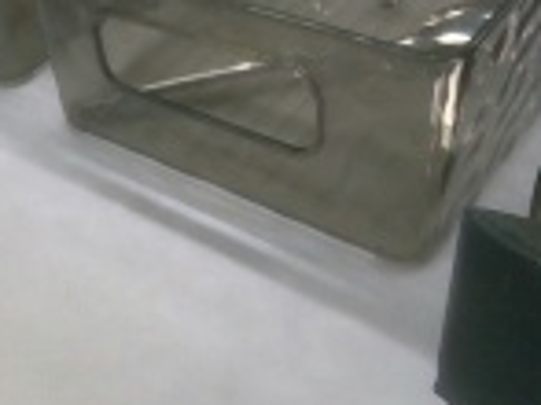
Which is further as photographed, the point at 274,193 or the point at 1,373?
the point at 274,193

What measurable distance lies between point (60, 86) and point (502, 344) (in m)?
0.233

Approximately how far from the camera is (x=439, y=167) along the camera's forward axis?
0.229 metres

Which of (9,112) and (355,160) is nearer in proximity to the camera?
(355,160)

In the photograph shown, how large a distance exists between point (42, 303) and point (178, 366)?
0.050 meters

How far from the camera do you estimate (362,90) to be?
0.218 m

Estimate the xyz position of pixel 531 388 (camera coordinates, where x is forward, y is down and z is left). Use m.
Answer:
(0.091, 0.019, -0.026)

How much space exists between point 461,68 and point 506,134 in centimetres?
7.3

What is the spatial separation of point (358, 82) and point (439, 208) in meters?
0.048

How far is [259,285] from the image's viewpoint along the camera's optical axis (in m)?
0.252

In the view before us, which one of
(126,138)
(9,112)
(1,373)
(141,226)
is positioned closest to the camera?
(1,373)

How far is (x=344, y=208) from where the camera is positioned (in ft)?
0.821

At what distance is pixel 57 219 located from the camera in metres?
0.273

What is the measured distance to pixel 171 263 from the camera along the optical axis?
0.258 meters

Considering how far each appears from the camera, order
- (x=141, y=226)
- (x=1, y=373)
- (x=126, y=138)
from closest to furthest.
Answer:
1. (x=1, y=373)
2. (x=141, y=226)
3. (x=126, y=138)

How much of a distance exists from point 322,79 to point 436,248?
7.0 cm

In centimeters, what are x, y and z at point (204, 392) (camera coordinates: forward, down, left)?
(22.4, 5.3, 1.9)

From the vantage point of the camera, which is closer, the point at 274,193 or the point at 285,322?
the point at 285,322

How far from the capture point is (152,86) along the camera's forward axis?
12.46 inches

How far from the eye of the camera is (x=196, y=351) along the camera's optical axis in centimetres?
23.4

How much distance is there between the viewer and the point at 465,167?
24.6 centimetres

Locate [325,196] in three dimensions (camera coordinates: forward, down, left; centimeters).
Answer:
(25.2, -0.2, -1.5)

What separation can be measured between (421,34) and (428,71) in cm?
14.2
